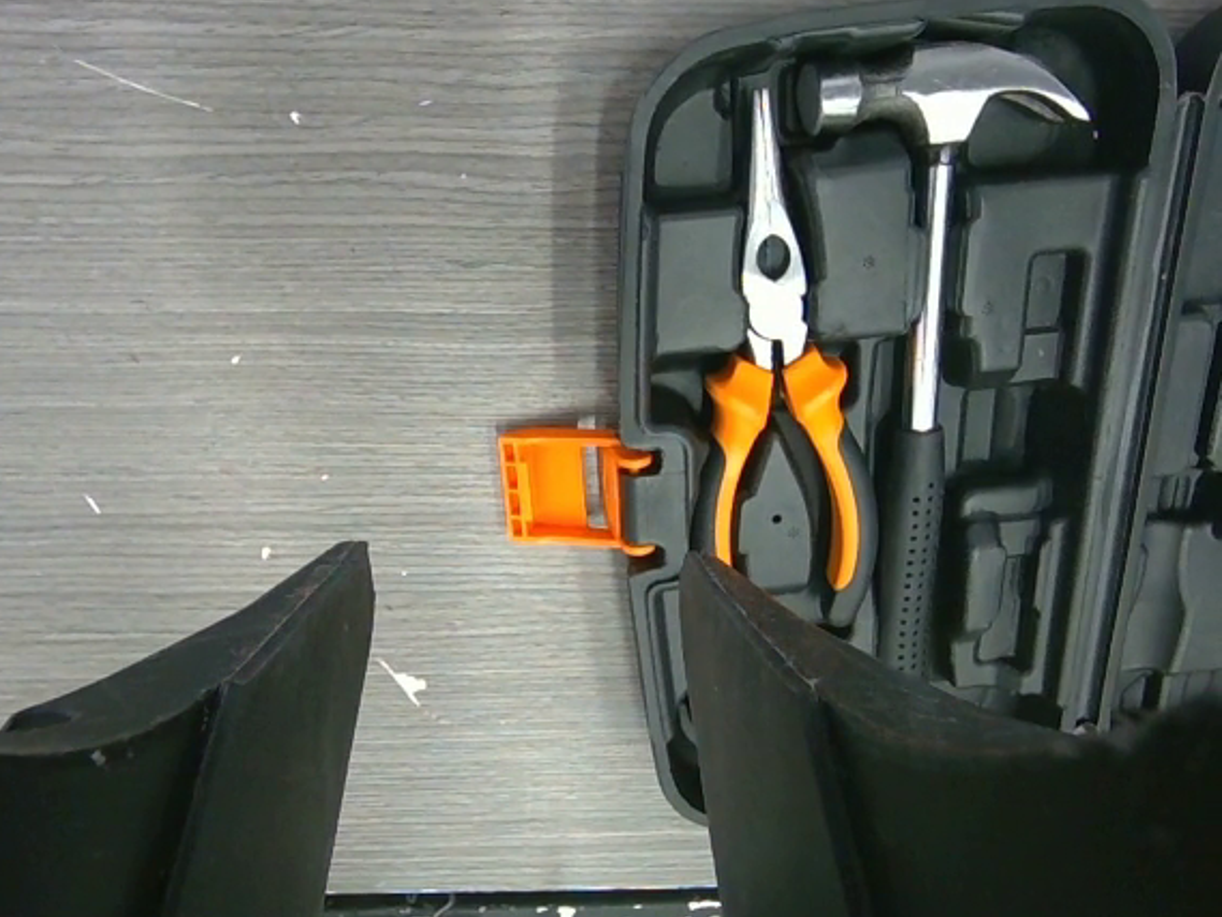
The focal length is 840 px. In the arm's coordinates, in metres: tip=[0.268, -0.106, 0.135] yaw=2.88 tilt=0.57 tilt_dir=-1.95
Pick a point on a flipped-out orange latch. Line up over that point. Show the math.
Flipped-out orange latch: pixel (542, 458)
Going straight down, the gripper lands at: (493, 403)
Gap right in the picture ~ 0.016 m
Gap up in the picture ~ -0.016 m
Picture right, in the arm's axes = (cos(yaw), sin(yaw)) = (cos(2.88), sin(2.88)) = (-0.966, 0.259)
Picture up, in the arm's axes = (-sin(yaw), cos(yaw)) = (-0.259, -0.966)
Move = gap right * picture right + gap up * picture up = 0.016 * (-0.966, 0.259) + (-0.016) * (-0.259, -0.966) = (-0.011, 0.020) m
Goal = tip + move = (0.268, -0.106) + (-0.011, 0.020) = (0.257, -0.086) m
Length of the move = sqrt((-0.011)**2 + 0.020**2) = 0.023 m
Lined up before the move (within 0.02 m)? 0.023 >= 0.02, so no
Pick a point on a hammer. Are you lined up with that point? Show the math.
Hammer: pixel (933, 89)
Going straight down, the gripper lands at: (493, 403)
Gap right in the picture ~ 0.113 m
Gap up in the picture ~ 0.090 m
Picture right, in the arm's axes = (cos(yaw), sin(yaw)) = (cos(2.88), sin(2.88)) = (-0.966, 0.259)
Picture up, in the arm's axes = (-sin(yaw), cos(yaw)) = (-0.259, -0.966)
Move = gap right * picture right + gap up * picture up = 0.113 * (-0.966, 0.259) + 0.090 * (-0.259, -0.966) = (-0.132, -0.058) m
Goal = tip + move = (0.268, -0.106) + (-0.132, -0.058) = (0.136, -0.164) m
Length of the move = sqrt((-0.132)**2 + (-0.058)**2) = 0.144 m
Lined up (within 0.02 m)? 0.144 >= 0.02, so no
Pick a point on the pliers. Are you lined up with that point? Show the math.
Pliers: pixel (772, 269)
Going straight down, the gripper lands at: (493, 403)
Gap right in the picture ~ 0.077 m
Gap up in the picture ~ 0.043 m
Picture right, in the arm's axes = (cos(yaw), sin(yaw)) = (cos(2.88), sin(2.88)) = (-0.966, 0.259)
Picture up, in the arm's axes = (-sin(yaw), cos(yaw)) = (-0.259, -0.966)
Move = gap right * picture right + gap up * picture up = 0.077 * (-0.966, 0.259) + 0.043 * (-0.259, -0.966) = (-0.086, -0.022) m
Goal = tip + move = (0.268, -0.106) + (-0.086, -0.022) = (0.182, -0.128) m
Length of the move = sqrt((-0.086)**2 + (-0.022)**2) = 0.089 m
Lined up (within 0.02 m)? 0.089 >= 0.02, so no
